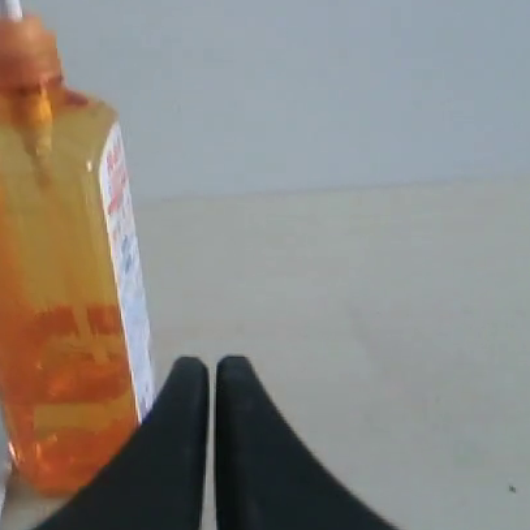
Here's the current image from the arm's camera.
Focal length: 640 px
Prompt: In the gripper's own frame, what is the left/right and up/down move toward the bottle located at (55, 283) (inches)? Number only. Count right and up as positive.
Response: (-3.0, -2.2)

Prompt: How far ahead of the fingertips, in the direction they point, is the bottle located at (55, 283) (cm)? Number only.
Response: 17.3

